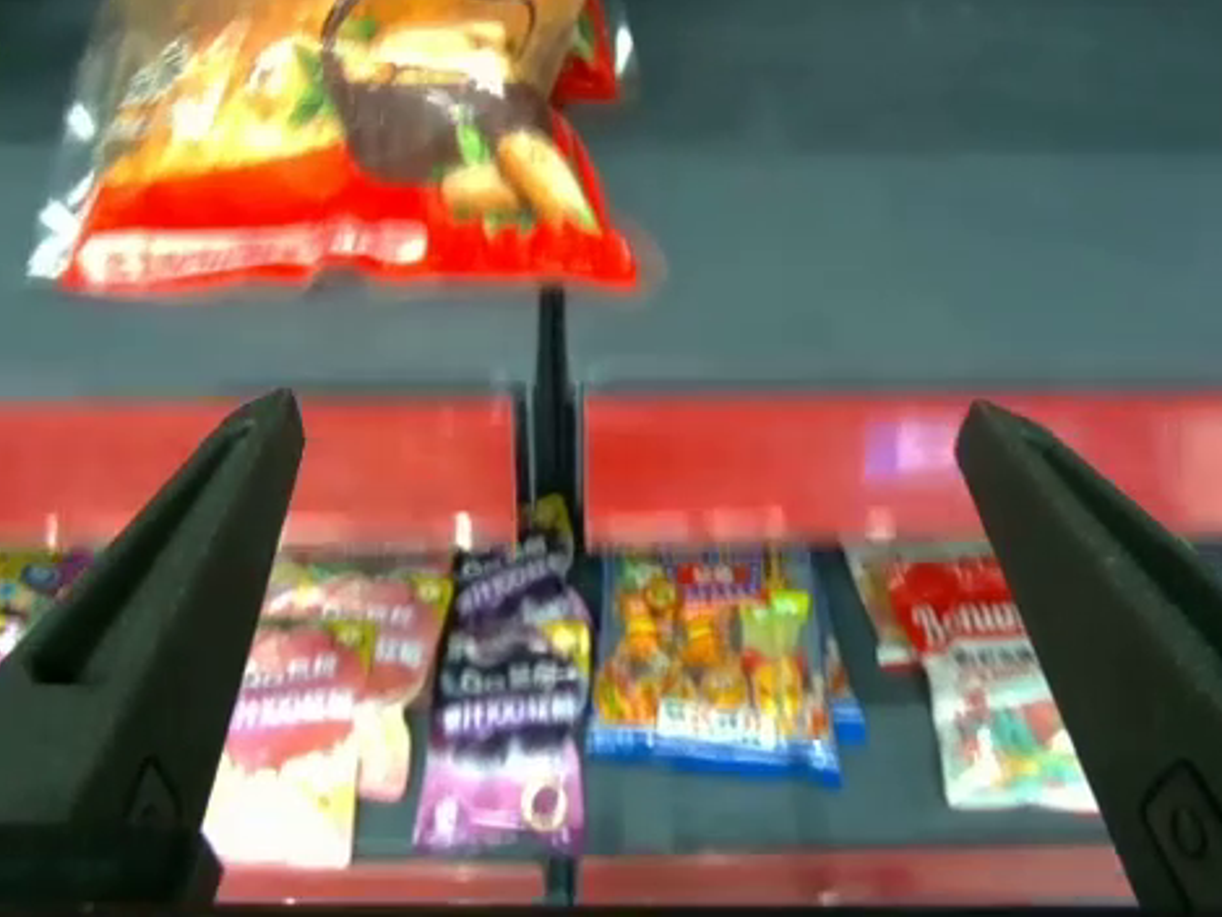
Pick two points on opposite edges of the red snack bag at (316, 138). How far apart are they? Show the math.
Actual span: about 15.2 cm
Opposite edges: (66, 138), (574, 138)
Span in pixels = 574 - 66 = 508 px
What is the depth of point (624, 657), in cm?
52.8
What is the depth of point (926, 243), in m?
0.252
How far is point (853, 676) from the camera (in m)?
0.554
